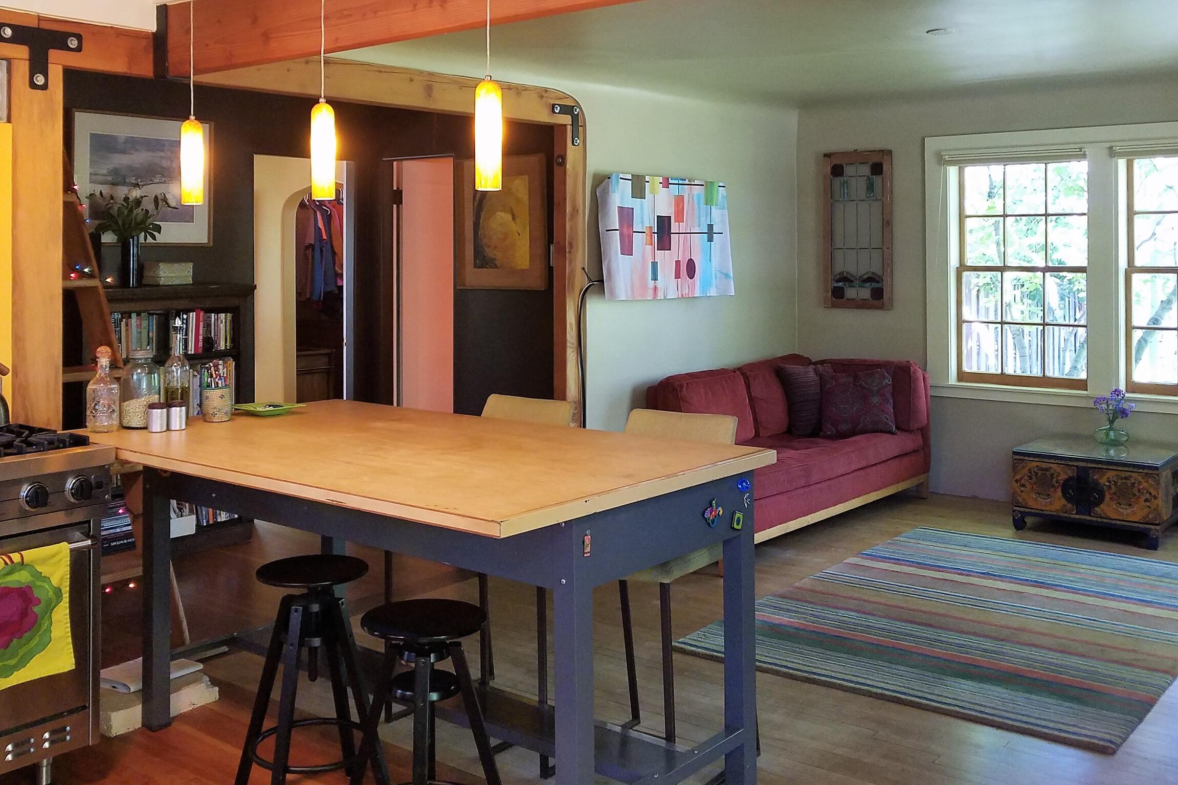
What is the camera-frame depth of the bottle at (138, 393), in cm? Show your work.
Edge pixels: (140, 349), (140, 428)
Physical size across the view ≈ 26.4 cm
Size in pixels = 428 − 349 = 79 px
Focal length ≈ 1150 px
Depth = focal length × physical size ÷ size in pixels = 1150 × 26.4 ÷ 79 = 384.3 cm
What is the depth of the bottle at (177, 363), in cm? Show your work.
Edge pixels: (174, 326), (179, 403)
Physical size across the view ≈ 25.4 cm
Size in pixels = √((179 − 174)² + (403 − 326)²) = 77 px
Depth = focal length × physical size ÷ size in pixels = 1150 × 25.4 ÷ 77 = 379.4 cm
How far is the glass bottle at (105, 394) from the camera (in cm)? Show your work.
Edge pixels: (102, 345), (102, 432)
Physical size across the view ≈ 27.5 cm
Size in pixels = 432 − 345 = 87 px
Depth = focal length × physical size ÷ size in pixels = 1150 × 27.5 ÷ 87 = 363.5 cm
